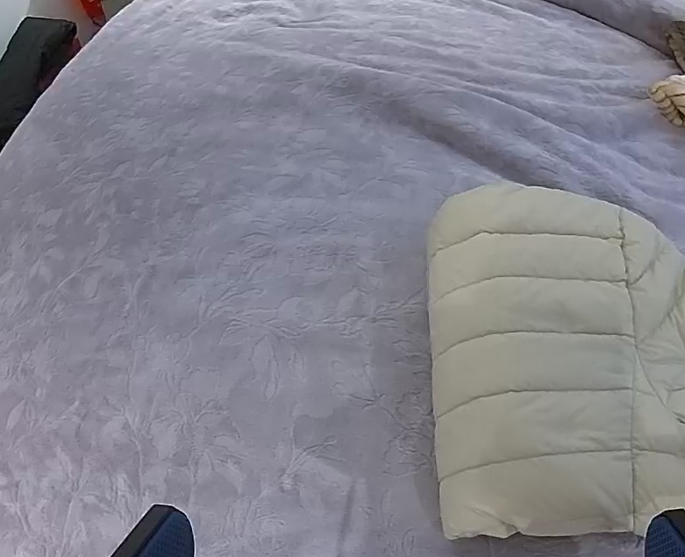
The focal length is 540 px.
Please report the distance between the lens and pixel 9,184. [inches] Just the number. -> 29.5
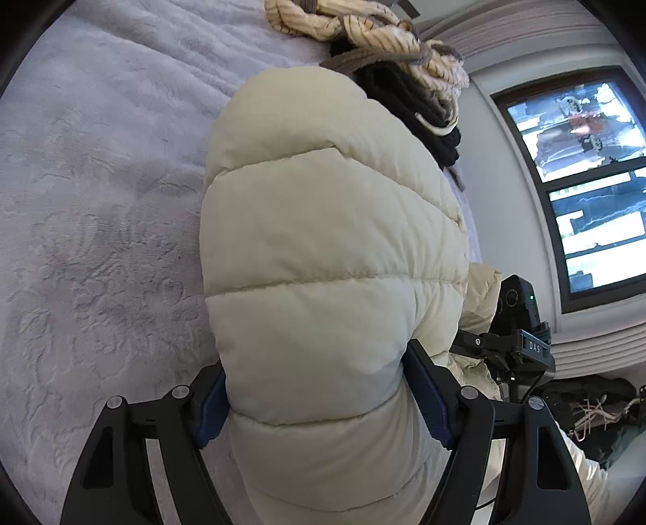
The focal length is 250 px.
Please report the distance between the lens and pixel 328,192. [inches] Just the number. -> 3.2
